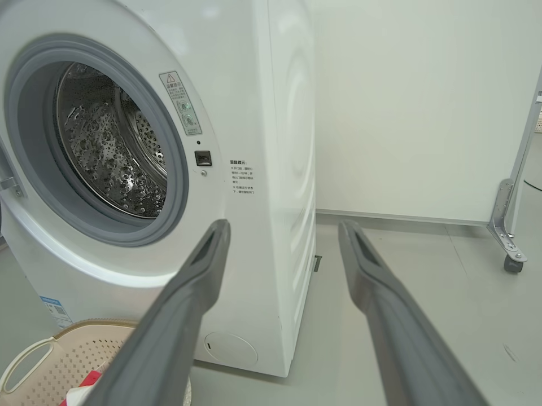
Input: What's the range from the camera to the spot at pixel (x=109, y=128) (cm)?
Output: roughly 72.2 centimetres
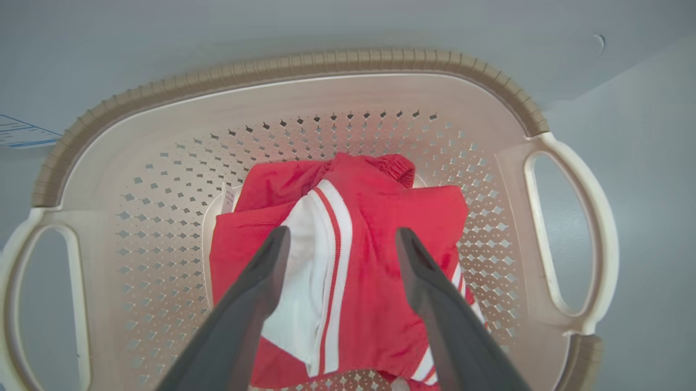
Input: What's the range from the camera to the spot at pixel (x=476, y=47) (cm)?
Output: roughly 20.7 centimetres
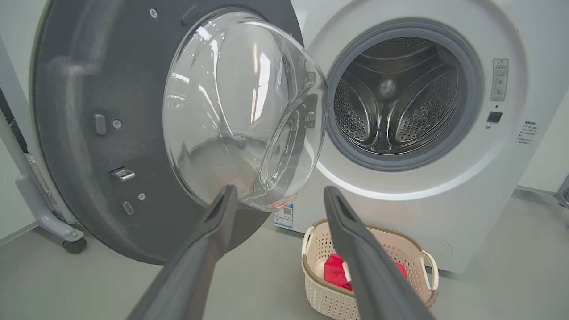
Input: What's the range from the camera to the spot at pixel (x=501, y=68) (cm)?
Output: roughly 40.8 centimetres
